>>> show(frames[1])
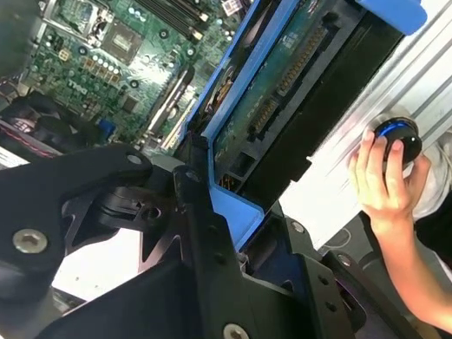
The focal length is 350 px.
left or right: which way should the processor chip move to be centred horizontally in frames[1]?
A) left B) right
B

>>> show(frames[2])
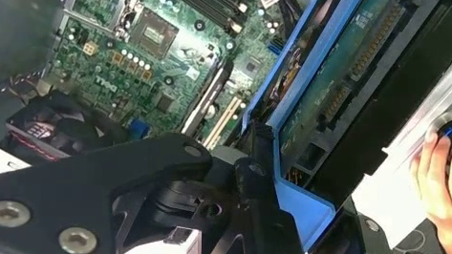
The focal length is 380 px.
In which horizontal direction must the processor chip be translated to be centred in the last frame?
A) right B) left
A

